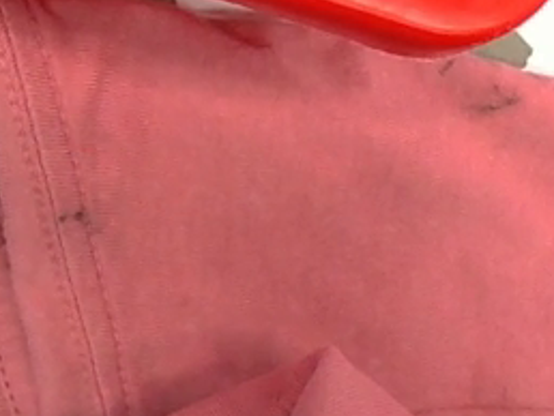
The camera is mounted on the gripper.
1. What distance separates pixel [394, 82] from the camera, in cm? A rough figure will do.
19 centimeters.
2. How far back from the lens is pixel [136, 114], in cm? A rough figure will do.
17 centimeters.
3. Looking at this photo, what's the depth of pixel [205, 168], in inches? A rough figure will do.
7 inches.
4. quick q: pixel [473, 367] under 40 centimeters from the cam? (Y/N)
Y.
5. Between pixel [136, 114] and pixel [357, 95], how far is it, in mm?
48 millimeters.
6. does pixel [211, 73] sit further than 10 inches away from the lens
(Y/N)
N.
